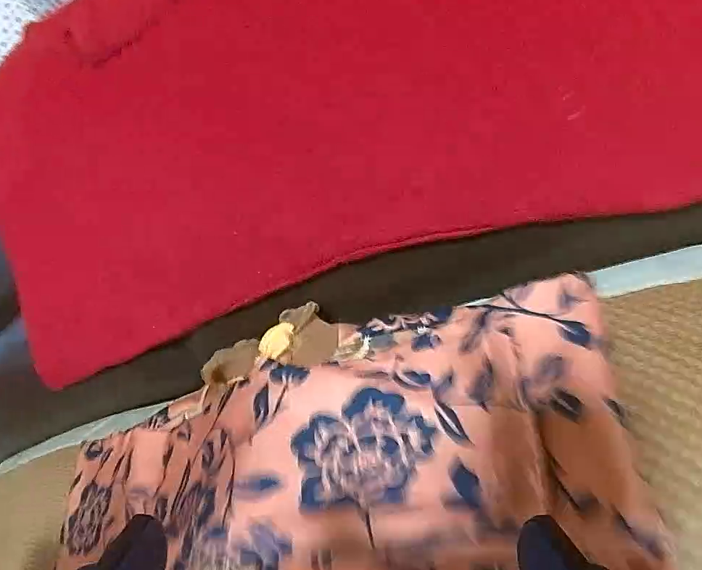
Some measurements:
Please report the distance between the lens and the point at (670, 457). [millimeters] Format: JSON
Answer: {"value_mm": 107}
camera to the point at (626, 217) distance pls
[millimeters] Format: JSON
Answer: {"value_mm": 207}
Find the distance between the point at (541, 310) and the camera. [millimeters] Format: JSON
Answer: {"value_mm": 175}
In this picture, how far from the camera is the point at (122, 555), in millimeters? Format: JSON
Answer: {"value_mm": 76}
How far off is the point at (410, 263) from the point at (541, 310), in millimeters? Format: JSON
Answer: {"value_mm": 87}
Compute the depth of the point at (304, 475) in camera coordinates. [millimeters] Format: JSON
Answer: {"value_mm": 159}
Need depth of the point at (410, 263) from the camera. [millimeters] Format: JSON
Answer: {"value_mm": 246}
